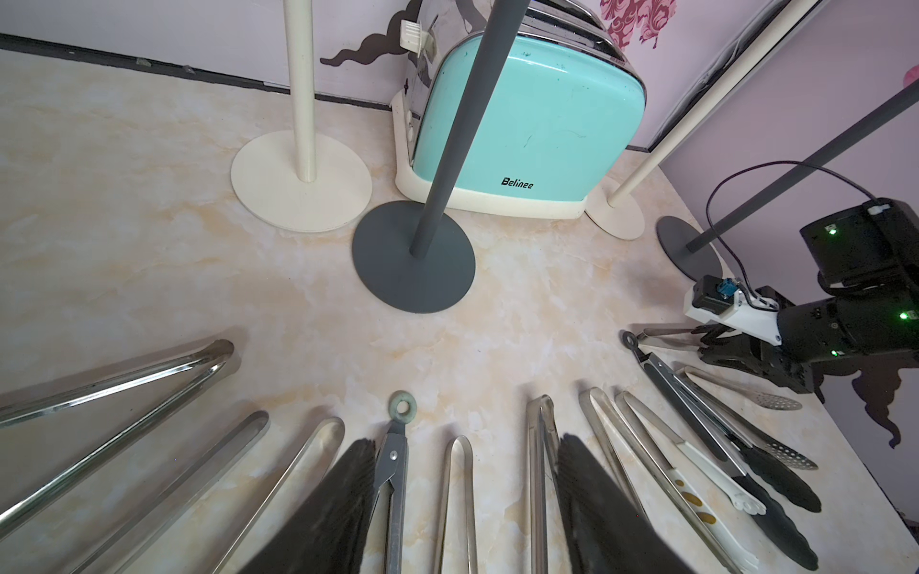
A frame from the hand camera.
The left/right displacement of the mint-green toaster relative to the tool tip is 10.2 centimeters right.
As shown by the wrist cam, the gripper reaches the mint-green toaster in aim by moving up.
